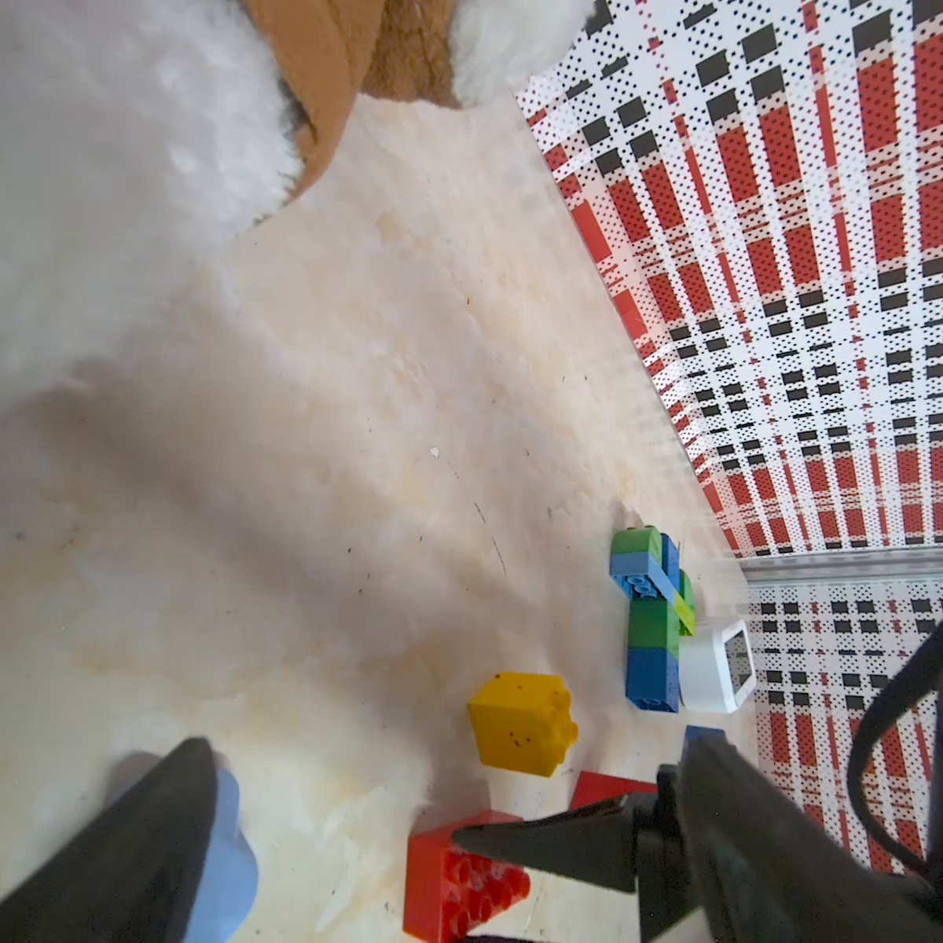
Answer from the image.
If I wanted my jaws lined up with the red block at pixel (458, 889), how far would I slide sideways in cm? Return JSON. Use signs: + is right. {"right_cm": 0.4}
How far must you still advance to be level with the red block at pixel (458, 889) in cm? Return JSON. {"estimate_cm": 5.5}
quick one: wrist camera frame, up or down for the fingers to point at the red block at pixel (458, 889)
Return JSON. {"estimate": "down"}
